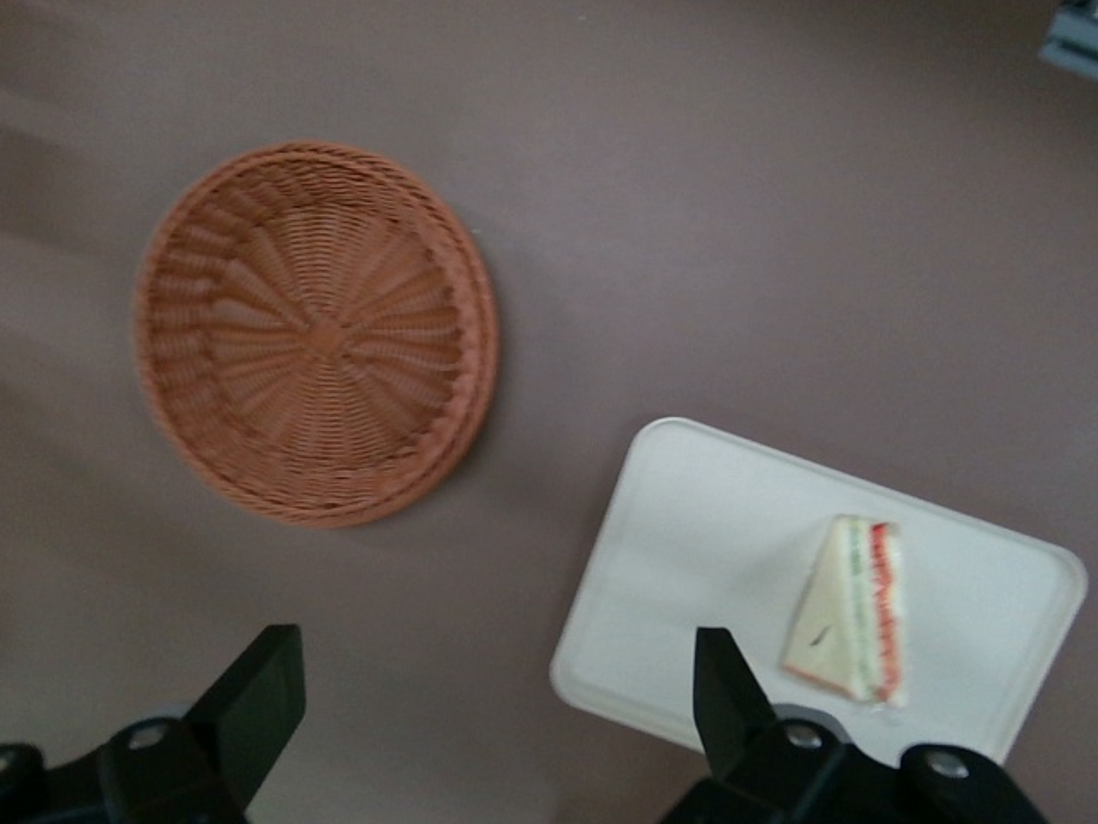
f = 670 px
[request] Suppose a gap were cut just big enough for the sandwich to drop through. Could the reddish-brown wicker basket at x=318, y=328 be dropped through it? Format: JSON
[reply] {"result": "no"}
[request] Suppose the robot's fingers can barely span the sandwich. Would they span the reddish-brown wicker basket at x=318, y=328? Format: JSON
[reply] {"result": "no"}
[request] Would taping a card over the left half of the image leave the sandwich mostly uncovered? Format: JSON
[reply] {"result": "yes"}
